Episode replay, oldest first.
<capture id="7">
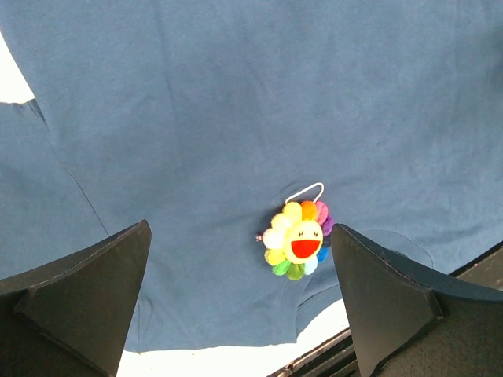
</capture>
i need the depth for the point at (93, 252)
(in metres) 0.104
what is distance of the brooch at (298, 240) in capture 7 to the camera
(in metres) 0.257
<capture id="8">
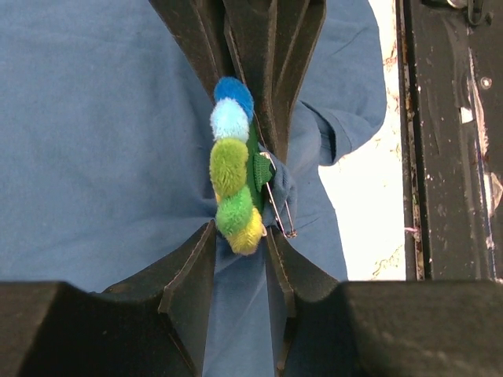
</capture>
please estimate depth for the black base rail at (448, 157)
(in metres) 0.288
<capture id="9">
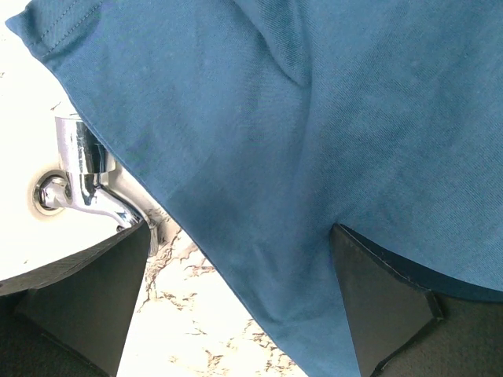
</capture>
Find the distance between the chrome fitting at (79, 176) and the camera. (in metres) 0.164
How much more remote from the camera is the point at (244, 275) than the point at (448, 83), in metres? 0.049
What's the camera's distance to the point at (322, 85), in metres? 0.124
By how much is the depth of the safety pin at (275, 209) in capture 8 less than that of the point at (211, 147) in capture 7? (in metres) 0.104
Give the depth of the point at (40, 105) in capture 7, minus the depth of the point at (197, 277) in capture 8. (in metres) 0.097
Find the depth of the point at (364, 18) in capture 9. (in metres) 0.113
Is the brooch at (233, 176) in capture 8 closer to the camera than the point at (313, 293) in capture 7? Yes.
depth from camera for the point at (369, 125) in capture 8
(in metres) 0.268
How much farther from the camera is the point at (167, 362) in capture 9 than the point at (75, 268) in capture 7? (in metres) 0.122
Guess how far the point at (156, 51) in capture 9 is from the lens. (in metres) 0.142
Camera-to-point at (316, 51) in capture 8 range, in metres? 0.274
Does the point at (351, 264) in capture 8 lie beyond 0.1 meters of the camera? Yes.
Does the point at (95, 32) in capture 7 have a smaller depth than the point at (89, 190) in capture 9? No.
